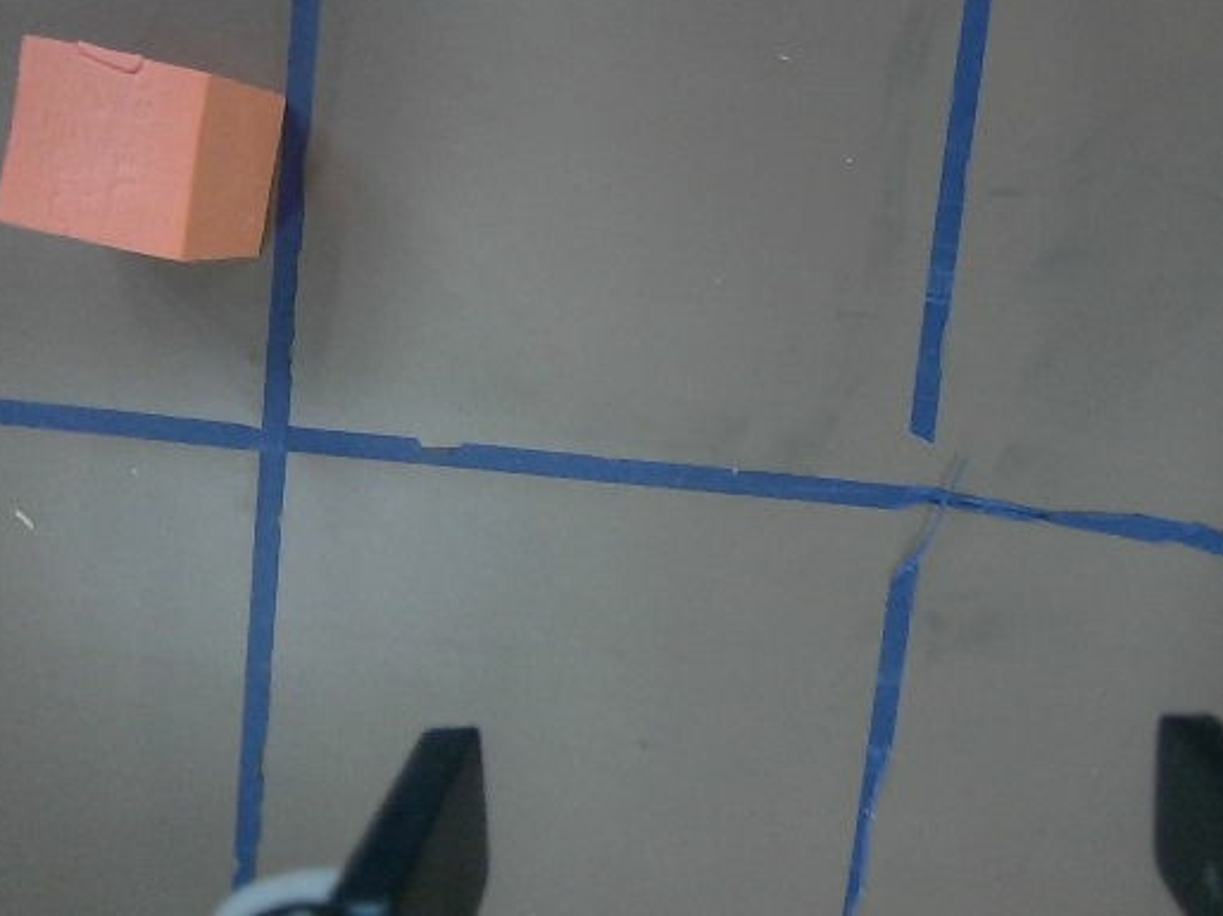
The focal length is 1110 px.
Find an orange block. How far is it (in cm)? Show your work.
Location: (141, 155)
Edge pixels: (120, 248), (158, 62)
Size in the image = sqrt((158 - 120)^2 + (248 - 62)^2) = 190 px
Actual size ≈ 6.0 cm
Distance = focal length * actual size / size in the image = 1110 * 6.0 / 190 = 35.1 cm
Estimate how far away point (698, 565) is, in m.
0.43
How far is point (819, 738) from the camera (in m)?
0.44
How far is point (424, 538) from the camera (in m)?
0.43
